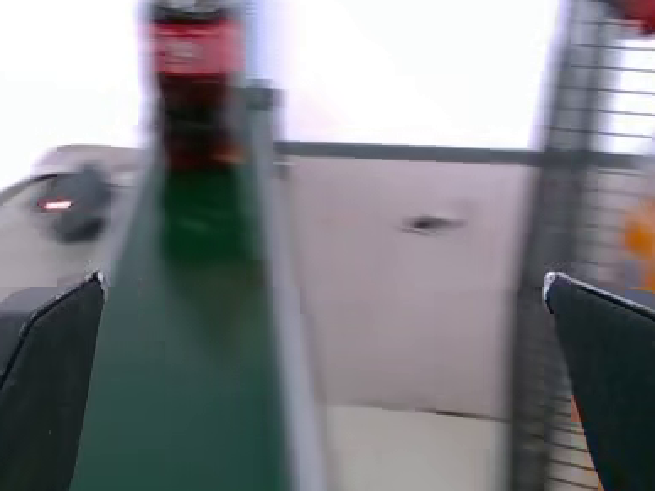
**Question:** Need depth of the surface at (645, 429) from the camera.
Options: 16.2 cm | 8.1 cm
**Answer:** 8.1 cm

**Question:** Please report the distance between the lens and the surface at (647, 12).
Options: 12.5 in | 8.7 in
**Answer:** 8.7 in

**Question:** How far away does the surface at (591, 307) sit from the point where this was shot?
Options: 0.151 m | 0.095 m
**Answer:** 0.095 m

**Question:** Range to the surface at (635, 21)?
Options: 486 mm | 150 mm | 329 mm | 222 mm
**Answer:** 222 mm

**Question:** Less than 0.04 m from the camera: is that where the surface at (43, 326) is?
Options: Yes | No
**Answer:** No

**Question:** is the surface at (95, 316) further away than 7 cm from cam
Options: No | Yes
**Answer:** Yes

